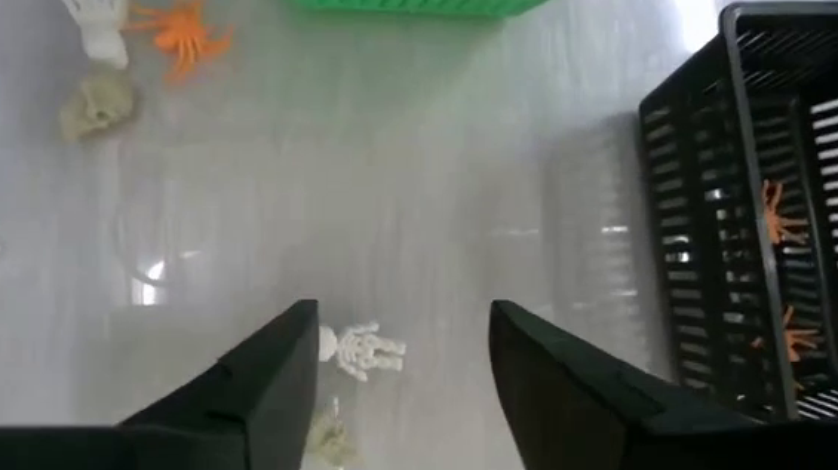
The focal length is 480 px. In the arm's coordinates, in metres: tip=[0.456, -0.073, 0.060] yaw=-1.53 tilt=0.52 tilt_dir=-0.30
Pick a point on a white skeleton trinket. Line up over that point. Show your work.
White skeleton trinket: pixel (361, 350)
Where the gripper would land: (369, 323)
Offset right in the picture ≈ -0.002 m
Offset up in the picture ≈ -0.009 m
Picture right, in the arm's axes = (cos(yaw), sin(yaw)) = (cos(-1.53), sin(-1.53)) = (0.041, -0.999)
Picture up, in the arm's axes = (-sin(yaw), cos(yaw)) = (0.999, 0.041)
Move = offset right × picture right + offset up × picture up = -0.002 × (0.041, -0.999) + (-0.009) × (0.999, 0.041) = (-0.009, 0.002) m
New position = tip + move = (0.456, -0.073) + (-0.009, 0.002) = (0.447, -0.071) m
Length of the move = √((-0.009)² + 0.002²) = 0.009 m
Already lined up (within 0.02 m)? 0.009 < 0.02, so yes
